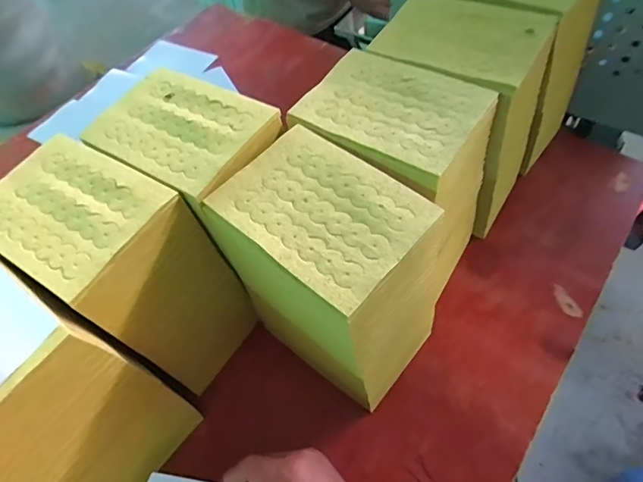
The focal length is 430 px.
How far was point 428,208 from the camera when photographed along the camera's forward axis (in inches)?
13.26

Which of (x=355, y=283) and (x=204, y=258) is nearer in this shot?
(x=355, y=283)

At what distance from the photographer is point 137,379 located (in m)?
0.37

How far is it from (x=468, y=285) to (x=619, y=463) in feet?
3.62

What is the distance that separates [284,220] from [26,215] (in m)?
0.22

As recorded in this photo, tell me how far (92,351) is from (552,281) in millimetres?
521

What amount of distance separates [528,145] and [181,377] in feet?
1.71

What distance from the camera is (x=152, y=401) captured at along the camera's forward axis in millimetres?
399

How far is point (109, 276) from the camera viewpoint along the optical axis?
0.33 metres

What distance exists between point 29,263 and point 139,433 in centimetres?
18.7

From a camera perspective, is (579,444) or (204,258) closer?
(204,258)

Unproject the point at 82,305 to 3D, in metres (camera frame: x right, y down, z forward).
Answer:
(-0.176, 0.048, 0.320)

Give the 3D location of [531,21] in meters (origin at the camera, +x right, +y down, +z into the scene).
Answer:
(0.212, -0.221, 0.437)

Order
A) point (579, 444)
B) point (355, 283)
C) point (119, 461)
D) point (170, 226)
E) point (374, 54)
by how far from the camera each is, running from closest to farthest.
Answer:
1. point (355, 283)
2. point (170, 226)
3. point (119, 461)
4. point (374, 54)
5. point (579, 444)

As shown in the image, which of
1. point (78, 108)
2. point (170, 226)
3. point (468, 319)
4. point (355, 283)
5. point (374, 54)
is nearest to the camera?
point (355, 283)

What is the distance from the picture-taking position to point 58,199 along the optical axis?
0.37 m

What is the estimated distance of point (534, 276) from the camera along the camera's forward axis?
21.87 inches

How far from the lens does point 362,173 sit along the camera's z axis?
0.36 metres

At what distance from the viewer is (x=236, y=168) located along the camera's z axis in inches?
14.79

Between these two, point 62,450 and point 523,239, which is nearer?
point 62,450

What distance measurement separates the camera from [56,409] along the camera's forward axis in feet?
1.03

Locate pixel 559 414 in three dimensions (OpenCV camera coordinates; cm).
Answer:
(73.0, 53.0, 132.9)

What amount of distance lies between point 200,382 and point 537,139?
52.4 cm
